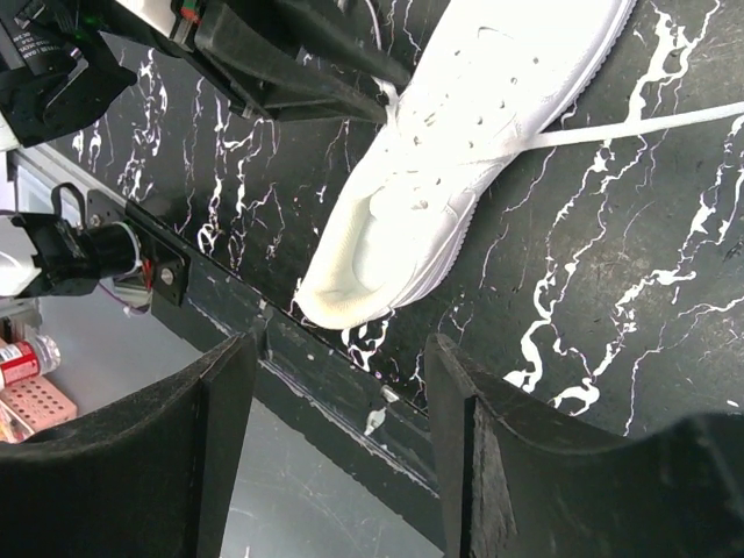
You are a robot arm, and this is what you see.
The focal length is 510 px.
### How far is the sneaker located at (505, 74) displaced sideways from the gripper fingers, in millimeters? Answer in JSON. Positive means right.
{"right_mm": 85}

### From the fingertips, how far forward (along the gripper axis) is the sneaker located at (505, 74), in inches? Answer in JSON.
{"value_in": 6.7}

